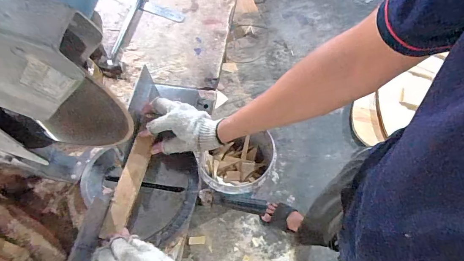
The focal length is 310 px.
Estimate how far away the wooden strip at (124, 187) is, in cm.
54.6
